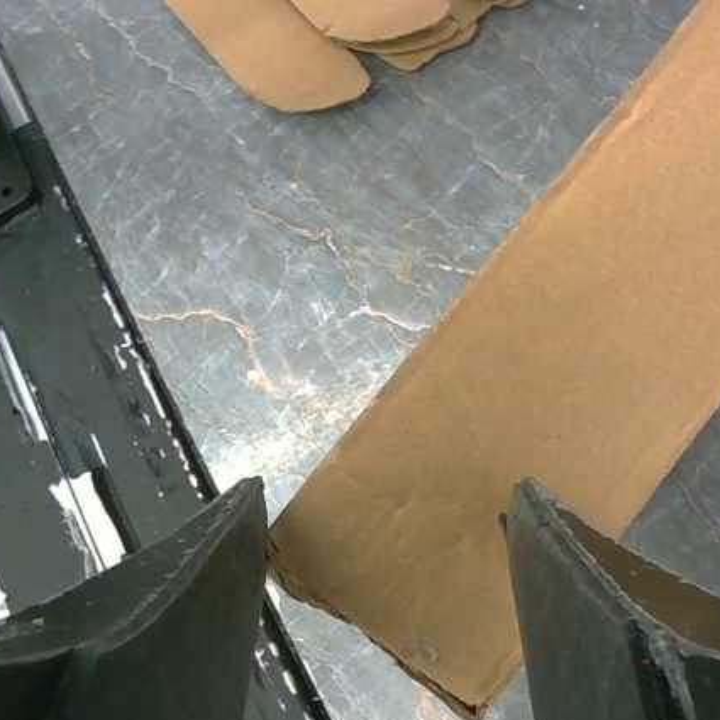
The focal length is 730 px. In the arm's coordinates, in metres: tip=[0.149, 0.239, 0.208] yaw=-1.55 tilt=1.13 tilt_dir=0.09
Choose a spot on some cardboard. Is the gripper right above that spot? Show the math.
Cardboard: pixel (575, 368)
Where the gripper would land: (391, 495)
Error right in the picture ≈ 0.041 m
Error up in the picture ≈ 0.027 m
Picture right, in the arm's axes = (cos(yaw), sin(yaw)) = (cos(-1.55), sin(-1.55)) = (0.021, -1.000)
Picture up, in the arm's axes = (-sin(yaw), cos(yaw)) = (1.000, 0.021)
Move = error right · picture right + error up · picture up = 0.041 · (0.021, -1.000) + 0.027 · (1.000, 0.021) = (0.028, -0.040) m
Target = tip + move = (0.149, 0.239) + (0.028, -0.040) = (0.177, 0.199) m
Length of the move = √(0.028² + (-0.040)²) = 0.049 m
Lined up (within 0.02 m)? 0.049 ≥ 0.02, so no
